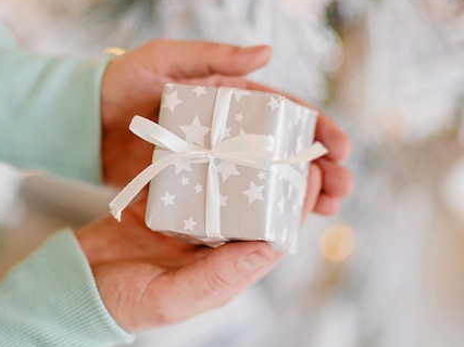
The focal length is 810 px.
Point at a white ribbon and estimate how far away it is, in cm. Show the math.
Position in the image: (212, 155)
Edges: (110, 203), (325, 149)
Apparent size = sqrt((325 - 110)**2 + (203 - 149)**2) = 222 px
Real size ~ 12.0 cm
Depth = focal length * real size / apparent size = 810 * 12.0 / 222 = 43.8 cm
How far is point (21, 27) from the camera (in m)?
0.616
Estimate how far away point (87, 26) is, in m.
0.580
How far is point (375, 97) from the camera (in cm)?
64.7
